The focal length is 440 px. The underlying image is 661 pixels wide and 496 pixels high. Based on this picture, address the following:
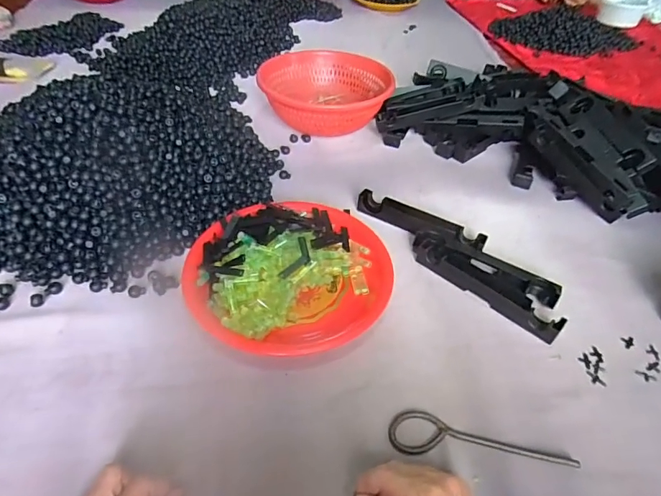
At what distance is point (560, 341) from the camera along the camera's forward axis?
52.3cm

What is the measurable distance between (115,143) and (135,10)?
1.17m

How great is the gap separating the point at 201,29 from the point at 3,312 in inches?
33.96

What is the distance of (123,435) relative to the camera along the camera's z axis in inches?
16.52

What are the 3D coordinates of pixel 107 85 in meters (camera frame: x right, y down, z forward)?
(-0.355, -0.259, 0.695)

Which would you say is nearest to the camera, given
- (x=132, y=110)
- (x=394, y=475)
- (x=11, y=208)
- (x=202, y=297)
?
(x=394, y=475)

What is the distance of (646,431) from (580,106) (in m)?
0.59

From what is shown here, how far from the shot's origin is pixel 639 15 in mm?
1528

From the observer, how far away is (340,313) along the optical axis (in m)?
0.53

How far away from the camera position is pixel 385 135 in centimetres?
84.9

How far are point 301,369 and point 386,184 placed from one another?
393 mm

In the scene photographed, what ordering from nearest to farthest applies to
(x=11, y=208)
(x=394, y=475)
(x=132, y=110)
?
(x=394, y=475)
(x=11, y=208)
(x=132, y=110)

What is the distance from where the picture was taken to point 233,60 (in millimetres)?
1109

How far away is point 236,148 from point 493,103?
19.63 inches

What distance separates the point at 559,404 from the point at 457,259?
0.681ft

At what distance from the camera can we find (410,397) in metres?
0.46

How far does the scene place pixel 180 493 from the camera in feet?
1.24

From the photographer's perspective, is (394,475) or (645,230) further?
(645,230)

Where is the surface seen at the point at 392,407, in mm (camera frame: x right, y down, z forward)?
(64, 163, 448)

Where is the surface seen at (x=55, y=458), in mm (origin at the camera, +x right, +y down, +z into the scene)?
(-250, 191, 396)

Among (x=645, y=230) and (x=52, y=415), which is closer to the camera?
(x=52, y=415)

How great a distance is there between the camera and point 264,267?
21.91 inches

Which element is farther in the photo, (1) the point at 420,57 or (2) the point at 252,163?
(1) the point at 420,57
